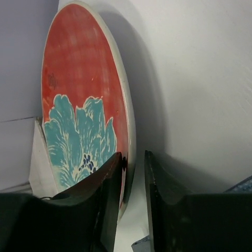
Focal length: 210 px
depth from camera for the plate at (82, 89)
Around 21.8 cm

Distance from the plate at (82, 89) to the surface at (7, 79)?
Around 23.4 cm

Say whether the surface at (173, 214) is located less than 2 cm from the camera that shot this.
No

